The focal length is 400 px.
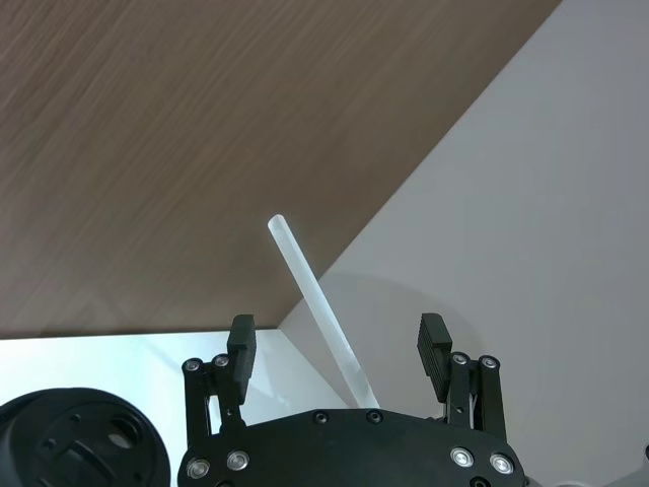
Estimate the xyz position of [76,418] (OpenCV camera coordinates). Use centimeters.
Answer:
(-11.1, 7.8, 17.7)

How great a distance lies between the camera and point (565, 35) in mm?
651

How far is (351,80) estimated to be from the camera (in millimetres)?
418

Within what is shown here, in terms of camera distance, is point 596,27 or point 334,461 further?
point 596,27

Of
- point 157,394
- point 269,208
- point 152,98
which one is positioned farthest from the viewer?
point 269,208

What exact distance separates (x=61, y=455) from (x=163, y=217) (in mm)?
231

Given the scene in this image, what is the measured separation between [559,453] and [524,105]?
0.55m

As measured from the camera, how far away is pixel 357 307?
0.73m

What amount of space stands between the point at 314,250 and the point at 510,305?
0.33 metres

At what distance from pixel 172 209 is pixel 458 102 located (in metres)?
0.51

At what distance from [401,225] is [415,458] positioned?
61.5 cm

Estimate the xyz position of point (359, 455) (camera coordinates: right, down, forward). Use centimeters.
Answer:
(1.1, 6.6, 12.4)

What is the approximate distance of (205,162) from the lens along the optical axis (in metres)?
0.35

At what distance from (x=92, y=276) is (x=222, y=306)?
23.1 cm

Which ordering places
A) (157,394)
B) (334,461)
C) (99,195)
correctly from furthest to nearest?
(157,394), (99,195), (334,461)

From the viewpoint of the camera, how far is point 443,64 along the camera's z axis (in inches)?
21.17

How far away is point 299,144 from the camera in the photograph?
1.408 ft

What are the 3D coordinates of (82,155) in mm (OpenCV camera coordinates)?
(-161, -60, 265)

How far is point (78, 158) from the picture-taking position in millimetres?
265

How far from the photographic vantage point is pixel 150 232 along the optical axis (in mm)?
362

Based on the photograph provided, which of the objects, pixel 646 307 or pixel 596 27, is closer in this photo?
pixel 646 307

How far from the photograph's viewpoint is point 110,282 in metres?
0.37
